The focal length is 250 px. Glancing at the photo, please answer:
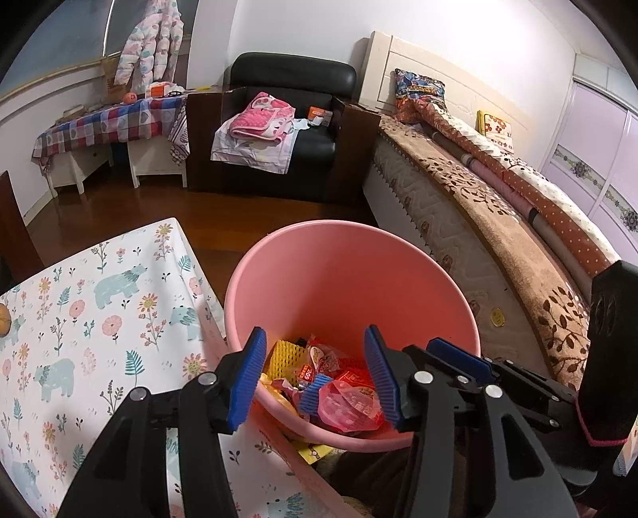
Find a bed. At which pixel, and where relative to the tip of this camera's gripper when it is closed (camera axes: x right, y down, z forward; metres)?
[499,207], offset (0.506, -0.212, 0.399)

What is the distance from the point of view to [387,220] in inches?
37.65

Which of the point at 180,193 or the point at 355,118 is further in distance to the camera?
the point at 180,193

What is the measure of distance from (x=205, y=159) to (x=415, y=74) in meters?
1.40

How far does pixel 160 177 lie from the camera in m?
1.22

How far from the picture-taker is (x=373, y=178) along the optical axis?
3.622 ft

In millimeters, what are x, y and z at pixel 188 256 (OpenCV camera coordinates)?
(-146, -16, 252)

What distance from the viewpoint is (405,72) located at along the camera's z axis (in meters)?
1.12

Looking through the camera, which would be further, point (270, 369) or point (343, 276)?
point (270, 369)

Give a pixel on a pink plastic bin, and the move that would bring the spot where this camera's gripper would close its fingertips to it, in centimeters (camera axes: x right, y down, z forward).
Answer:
(343, 278), offset (3.3, -2.5, 17.4)

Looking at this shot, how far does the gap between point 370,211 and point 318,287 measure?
1.07 m

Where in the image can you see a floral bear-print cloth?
(92, 319)

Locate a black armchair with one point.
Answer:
(295, 115)

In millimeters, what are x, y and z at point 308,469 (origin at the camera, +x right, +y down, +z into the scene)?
(-8, 166, 155)

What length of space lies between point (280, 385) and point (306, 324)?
10.0 centimetres

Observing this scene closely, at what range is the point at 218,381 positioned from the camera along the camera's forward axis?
7.4cm

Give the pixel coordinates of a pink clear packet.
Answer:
(351, 407)

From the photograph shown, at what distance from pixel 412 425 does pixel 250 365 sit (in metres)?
0.07

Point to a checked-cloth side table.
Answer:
[112,123]

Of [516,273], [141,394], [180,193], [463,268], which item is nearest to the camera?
[141,394]

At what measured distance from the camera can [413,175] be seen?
2.493 feet

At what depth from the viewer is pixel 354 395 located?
0.781ft

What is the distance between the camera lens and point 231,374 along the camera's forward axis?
81mm
